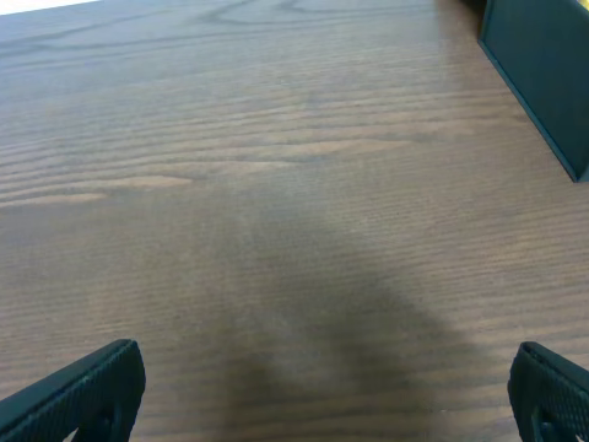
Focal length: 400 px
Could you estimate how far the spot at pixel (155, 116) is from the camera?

Maybe 0.342 m.

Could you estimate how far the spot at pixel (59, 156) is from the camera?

Maybe 0.324 m.

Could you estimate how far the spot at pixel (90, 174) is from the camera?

Maybe 0.306 m.

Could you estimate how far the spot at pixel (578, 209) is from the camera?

Maybe 0.234 m.

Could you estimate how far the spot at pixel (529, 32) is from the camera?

Maybe 0.271 m.

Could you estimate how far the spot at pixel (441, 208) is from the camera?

Maybe 0.247 m.

